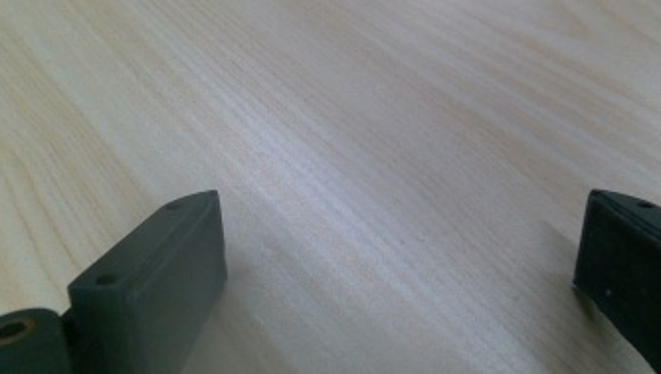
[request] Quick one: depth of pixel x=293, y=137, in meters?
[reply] around 0.122 m
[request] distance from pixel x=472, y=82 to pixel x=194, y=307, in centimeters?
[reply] around 9.7 cm
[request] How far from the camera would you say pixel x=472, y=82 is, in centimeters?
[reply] around 12.6 cm
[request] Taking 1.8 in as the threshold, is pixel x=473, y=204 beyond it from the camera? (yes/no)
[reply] yes
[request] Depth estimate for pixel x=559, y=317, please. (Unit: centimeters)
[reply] around 9.2 cm
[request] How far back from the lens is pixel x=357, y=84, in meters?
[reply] around 0.129 m
